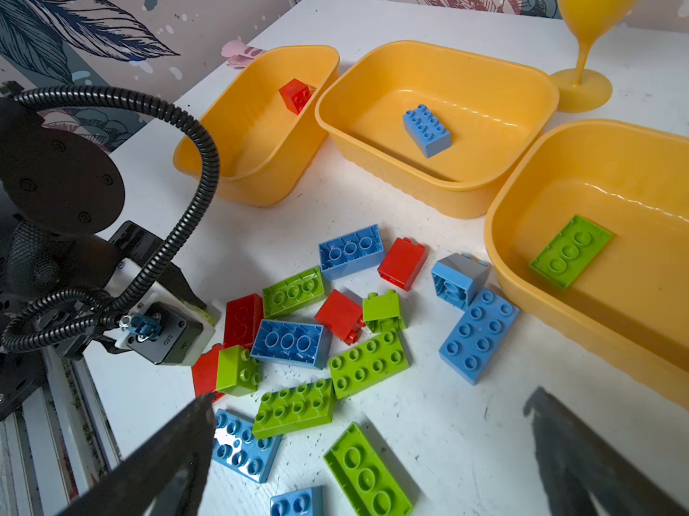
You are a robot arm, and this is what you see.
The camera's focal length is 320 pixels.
Query: If a tool sweeps the small red lego located at column 242, row 310 leftward in the camera image, does the small red lego located at column 242, row 310 get closer to the small green brick located at column 582, row 239?
Result: No
Query: After turning the printed photo 180 degrees, which side of the small green brick located at column 582, row 239 is the small red lego located at column 242, row 310 on, left or right?
Result: Right
